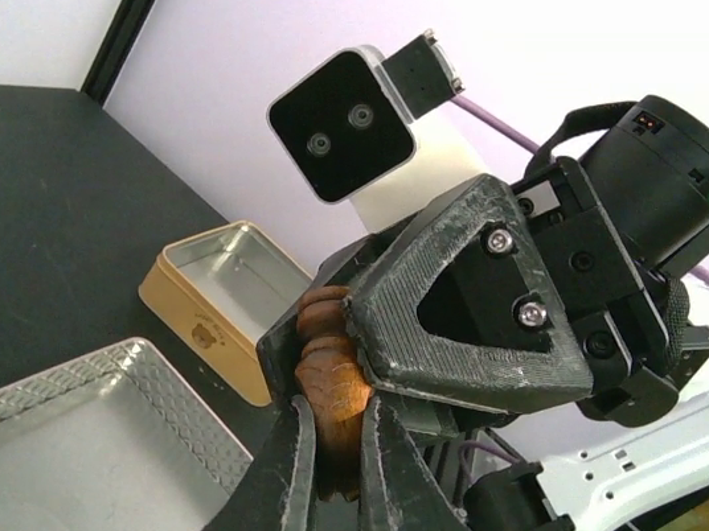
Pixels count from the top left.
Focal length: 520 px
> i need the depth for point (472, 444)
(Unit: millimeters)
684 millimeters.
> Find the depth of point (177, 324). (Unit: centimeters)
51.1 centimeters.
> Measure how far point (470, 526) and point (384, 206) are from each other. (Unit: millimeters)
368 millimeters.
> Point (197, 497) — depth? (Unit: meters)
0.397 meters.
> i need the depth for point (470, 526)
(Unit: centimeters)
44.4 centimeters.
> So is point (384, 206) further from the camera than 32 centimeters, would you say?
No.
